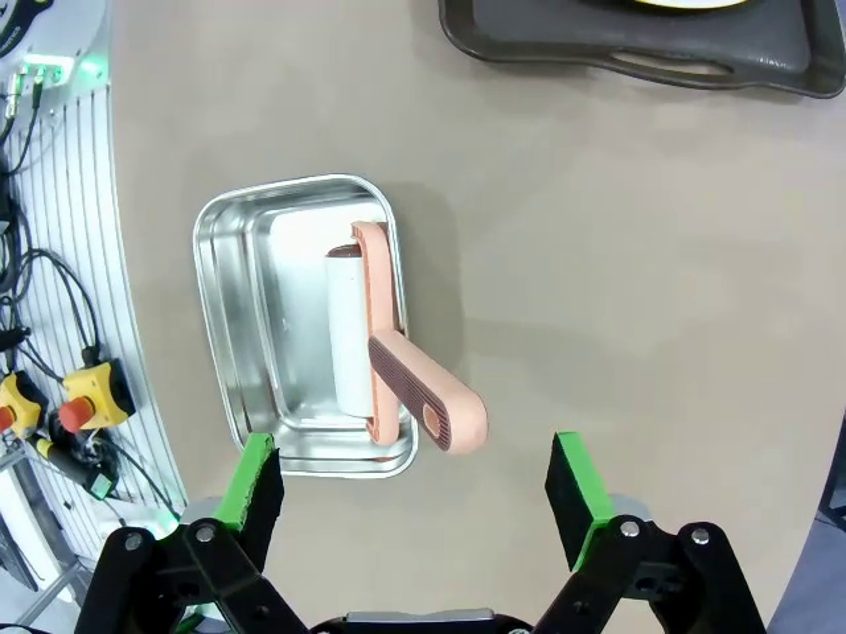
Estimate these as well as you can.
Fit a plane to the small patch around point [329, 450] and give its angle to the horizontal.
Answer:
86°
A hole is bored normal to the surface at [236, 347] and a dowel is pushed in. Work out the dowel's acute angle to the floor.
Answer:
2°
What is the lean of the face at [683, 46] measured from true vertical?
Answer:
89°
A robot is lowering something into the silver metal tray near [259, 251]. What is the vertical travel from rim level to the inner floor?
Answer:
2.2 in
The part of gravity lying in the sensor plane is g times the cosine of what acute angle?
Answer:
74°
